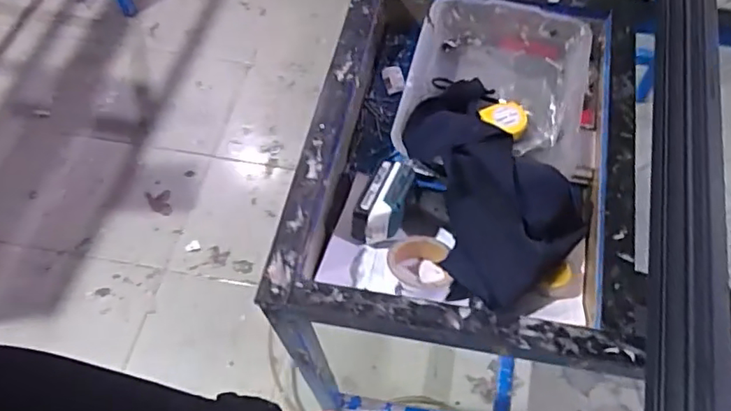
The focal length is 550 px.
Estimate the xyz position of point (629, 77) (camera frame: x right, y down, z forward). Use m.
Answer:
(0.416, -0.199, 0.857)

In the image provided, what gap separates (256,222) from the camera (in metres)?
1.70

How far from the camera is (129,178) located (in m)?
1.85

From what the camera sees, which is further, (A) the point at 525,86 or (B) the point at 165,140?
(B) the point at 165,140

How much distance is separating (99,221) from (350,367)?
0.90 meters

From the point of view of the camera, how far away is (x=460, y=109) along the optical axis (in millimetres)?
877

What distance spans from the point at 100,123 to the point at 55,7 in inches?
24.77

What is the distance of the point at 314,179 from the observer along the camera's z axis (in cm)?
78.8

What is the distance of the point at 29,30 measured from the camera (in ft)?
7.48

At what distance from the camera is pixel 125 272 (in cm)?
166.1

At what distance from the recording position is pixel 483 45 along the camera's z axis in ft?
3.39

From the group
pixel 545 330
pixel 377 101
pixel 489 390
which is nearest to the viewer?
pixel 545 330

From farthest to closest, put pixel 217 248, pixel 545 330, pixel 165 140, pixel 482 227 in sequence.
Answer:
pixel 165 140, pixel 217 248, pixel 482 227, pixel 545 330

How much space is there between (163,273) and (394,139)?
1062mm

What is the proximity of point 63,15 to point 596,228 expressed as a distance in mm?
2182

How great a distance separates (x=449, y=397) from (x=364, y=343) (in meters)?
0.27

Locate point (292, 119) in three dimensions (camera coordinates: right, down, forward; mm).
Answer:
(-232, -277, 1908)

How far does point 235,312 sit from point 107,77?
1.03m

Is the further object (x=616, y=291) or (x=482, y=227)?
(x=482, y=227)

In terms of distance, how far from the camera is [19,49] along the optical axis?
2.26m

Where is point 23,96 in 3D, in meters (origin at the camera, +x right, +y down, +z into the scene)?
(-1.152, -0.359, 2.070)

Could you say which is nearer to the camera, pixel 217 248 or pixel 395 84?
pixel 395 84

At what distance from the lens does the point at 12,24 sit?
2323mm
